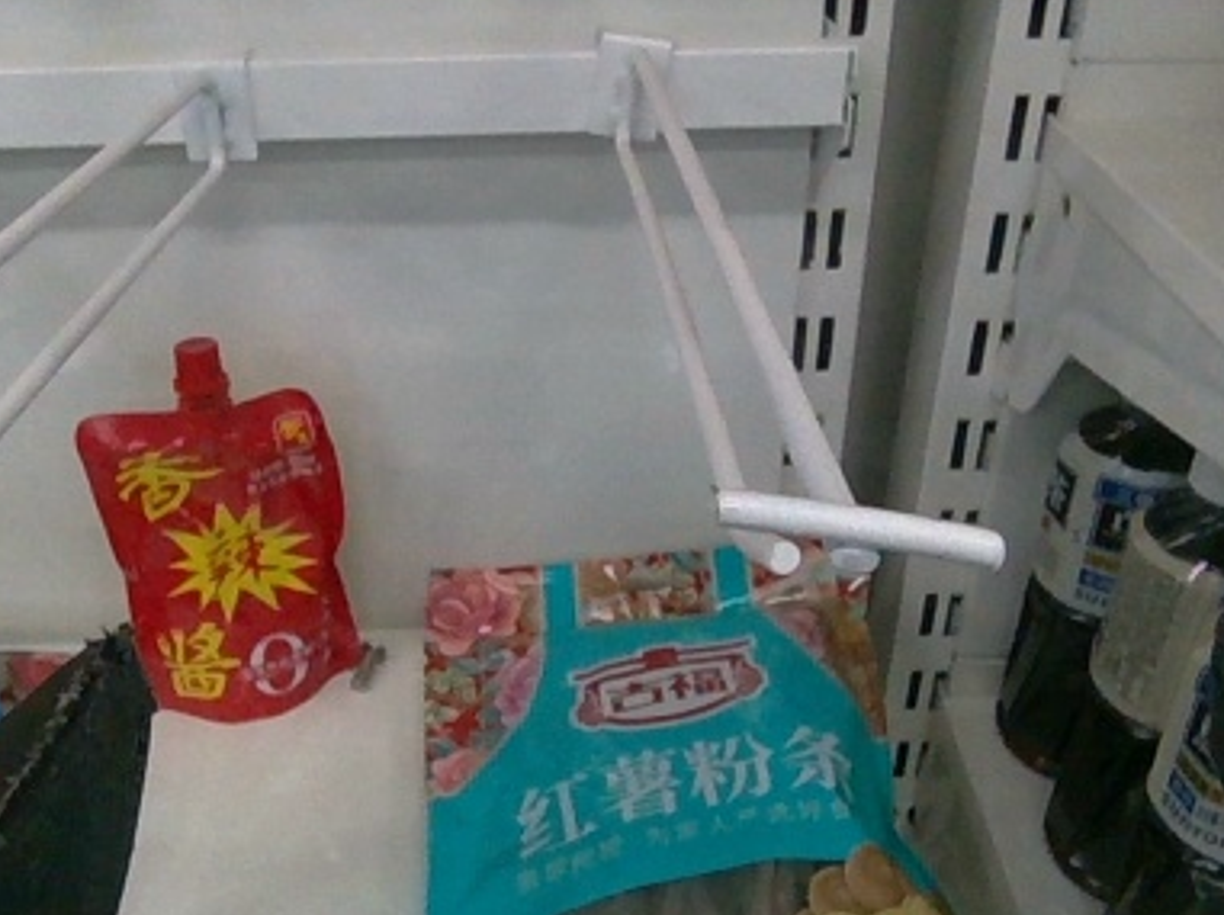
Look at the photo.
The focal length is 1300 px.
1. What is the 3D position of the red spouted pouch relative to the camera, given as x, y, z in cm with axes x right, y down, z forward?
(-13.6, 3.6, 52.1)
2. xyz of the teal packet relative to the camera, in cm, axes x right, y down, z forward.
(4.0, 15.8, 43.5)
